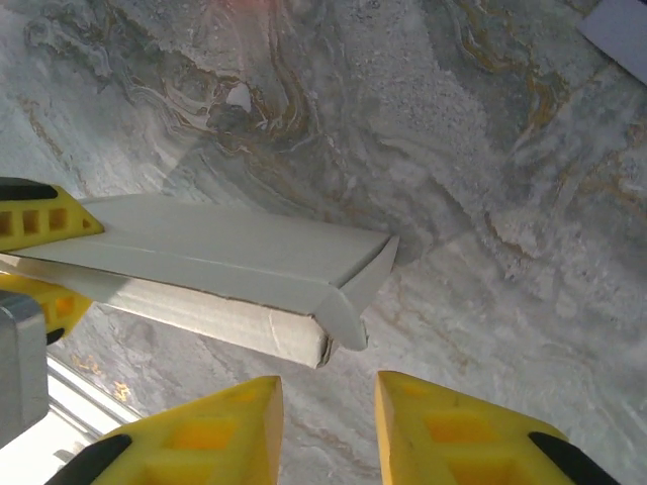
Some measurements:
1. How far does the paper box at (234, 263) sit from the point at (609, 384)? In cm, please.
It comes to 23.1 centimetres.
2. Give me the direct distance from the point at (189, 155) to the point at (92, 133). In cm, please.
10.1 centimetres
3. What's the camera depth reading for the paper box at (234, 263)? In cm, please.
Looks like 16.0 centimetres.
